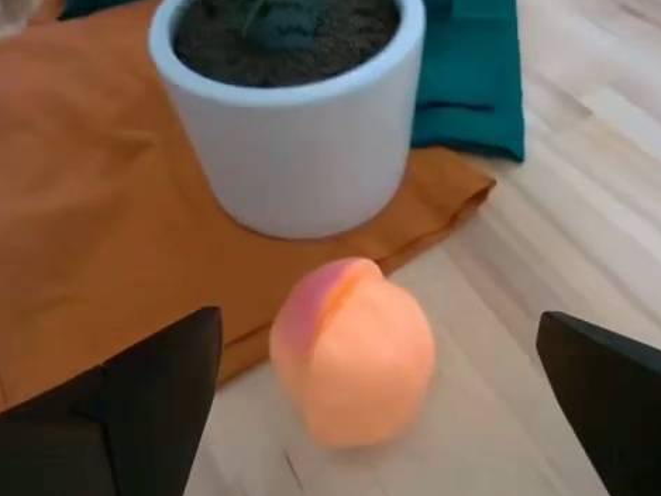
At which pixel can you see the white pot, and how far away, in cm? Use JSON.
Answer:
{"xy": [291, 121], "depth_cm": 14.0}

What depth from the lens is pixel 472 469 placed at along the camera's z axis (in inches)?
5.69

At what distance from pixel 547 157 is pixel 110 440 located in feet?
0.71

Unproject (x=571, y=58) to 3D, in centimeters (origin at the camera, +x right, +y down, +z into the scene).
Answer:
(13.8, -10.9, 25.9)

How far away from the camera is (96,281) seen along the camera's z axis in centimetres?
18.3

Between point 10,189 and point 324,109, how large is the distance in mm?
151

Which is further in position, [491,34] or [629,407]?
[491,34]

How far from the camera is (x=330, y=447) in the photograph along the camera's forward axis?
0.493 ft

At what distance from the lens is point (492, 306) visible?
0.579 ft

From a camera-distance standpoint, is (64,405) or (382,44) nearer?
(64,405)

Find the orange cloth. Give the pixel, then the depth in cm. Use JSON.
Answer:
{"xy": [27, 248], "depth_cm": 18.4}

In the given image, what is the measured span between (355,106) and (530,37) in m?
0.19

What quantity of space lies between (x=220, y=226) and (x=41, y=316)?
7.7 centimetres

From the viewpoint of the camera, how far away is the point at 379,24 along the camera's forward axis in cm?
15.9

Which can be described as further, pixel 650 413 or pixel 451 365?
pixel 451 365

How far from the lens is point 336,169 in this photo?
162 millimetres

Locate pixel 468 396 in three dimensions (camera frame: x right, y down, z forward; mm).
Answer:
(48, 52, 158)

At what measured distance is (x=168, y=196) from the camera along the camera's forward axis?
0.675ft

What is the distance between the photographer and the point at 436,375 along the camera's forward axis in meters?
0.16
